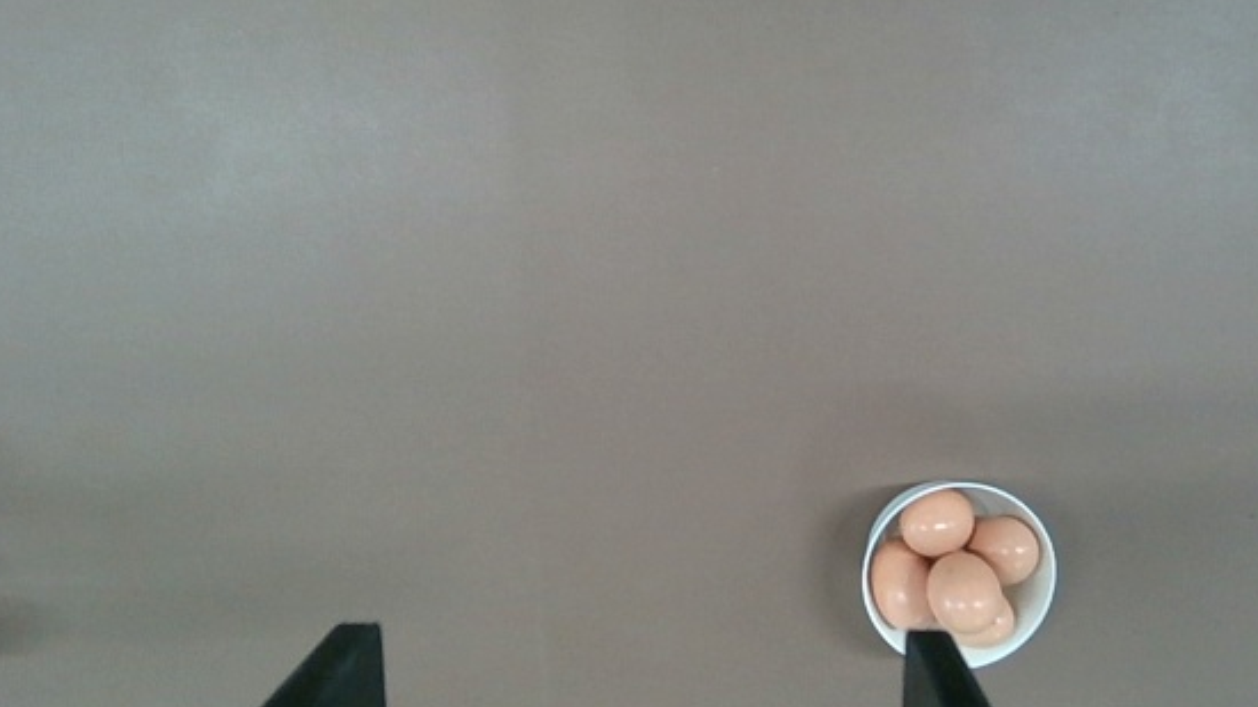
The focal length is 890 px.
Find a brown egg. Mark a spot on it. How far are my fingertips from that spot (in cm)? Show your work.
Where the fingertips would meet: at (651, 648), depth ≈ 16.4 cm
Brown egg: at (936, 527), depth ≈ 52.9 cm
Forward = object depth - fingertip depth = 52.9 - 16.4 = 36.5 cm
Right of the fingertips ≈ 14.7 cm
Down from the fingertips ≈ 6.1 cm
Straight-line distance = sqrt(forward^2 + right^2 + down^2) = sqrt(36.5^2 + 14.7^2 + 6.1^2) = 39.8 cm
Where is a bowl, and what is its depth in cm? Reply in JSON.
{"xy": [1032, 598], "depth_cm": 54.2}
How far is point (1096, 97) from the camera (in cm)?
54.7
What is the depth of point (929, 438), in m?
0.57
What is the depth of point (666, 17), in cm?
54.0
